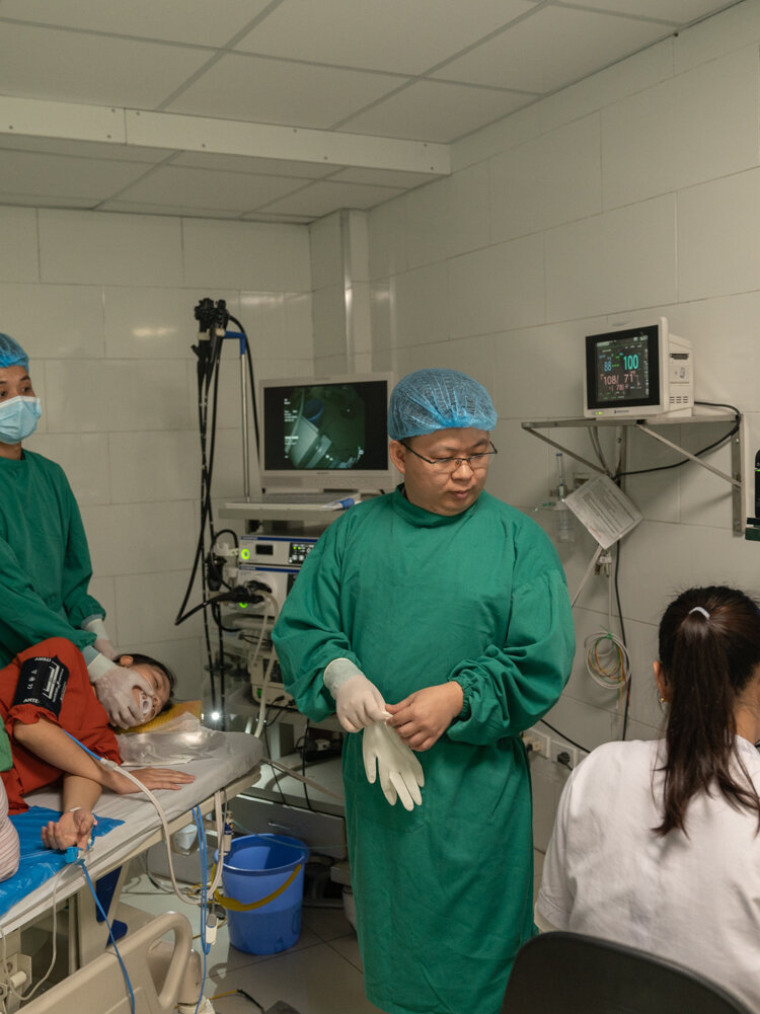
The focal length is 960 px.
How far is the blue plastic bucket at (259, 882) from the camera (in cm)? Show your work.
Endpoints: (262, 833), (262, 955)
Physical size ≈ 35.6 cm
Apparent size = 955 - 833 = 122 px
Distance = focal length × physical size / apparent size = 960 × 35.6 / 122 = 280.1 cm
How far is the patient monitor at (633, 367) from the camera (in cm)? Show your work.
Endpoints: (585, 367), (693, 367)
Physical size ≈ 27.7 cm
Apparent size = 693 - 585 = 108 px
Distance = focal length × physical size / apparent size = 960 × 27.7 / 108 = 246.2 cm
